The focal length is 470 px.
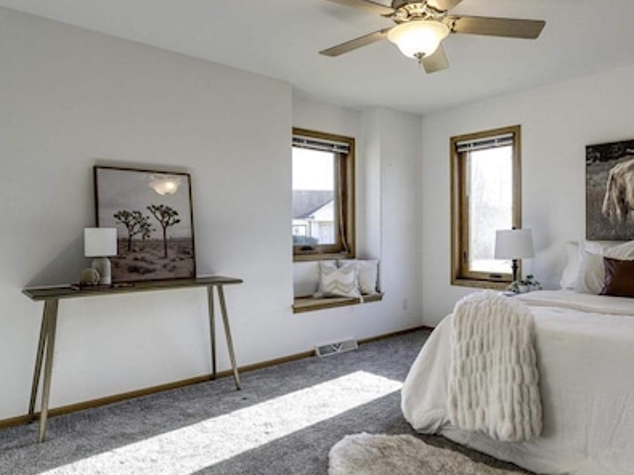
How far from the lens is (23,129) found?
124 inches

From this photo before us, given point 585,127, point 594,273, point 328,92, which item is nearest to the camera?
point 594,273

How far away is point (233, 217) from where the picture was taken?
3.96m

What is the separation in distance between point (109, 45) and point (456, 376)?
10.1 ft

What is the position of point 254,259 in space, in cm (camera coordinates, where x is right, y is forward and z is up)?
(-49, 407, -18)

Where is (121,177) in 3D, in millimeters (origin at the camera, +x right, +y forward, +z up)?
(-1292, 3435, 411)

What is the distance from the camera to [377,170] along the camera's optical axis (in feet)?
16.0

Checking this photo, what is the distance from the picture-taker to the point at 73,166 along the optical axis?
331cm

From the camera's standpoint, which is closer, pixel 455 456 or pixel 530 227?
pixel 455 456

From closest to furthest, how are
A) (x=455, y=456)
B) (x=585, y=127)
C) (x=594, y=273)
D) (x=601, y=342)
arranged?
(x=601, y=342)
(x=455, y=456)
(x=594, y=273)
(x=585, y=127)

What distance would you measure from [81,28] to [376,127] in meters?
2.64

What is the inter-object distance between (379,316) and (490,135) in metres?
2.16

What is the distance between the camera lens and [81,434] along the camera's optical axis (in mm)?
2906

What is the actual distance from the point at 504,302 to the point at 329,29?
6.63 feet

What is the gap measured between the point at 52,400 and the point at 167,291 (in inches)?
36.9

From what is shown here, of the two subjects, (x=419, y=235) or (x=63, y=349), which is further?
(x=419, y=235)

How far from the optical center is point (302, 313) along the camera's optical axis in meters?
4.32

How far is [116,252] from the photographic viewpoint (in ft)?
10.4

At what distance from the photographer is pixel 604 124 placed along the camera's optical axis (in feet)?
11.7

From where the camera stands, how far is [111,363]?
342 centimetres

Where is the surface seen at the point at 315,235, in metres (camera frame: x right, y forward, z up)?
(0.01, 4.85, 0.03)

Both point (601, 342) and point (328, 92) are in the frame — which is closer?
point (601, 342)

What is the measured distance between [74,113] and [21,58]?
386 millimetres
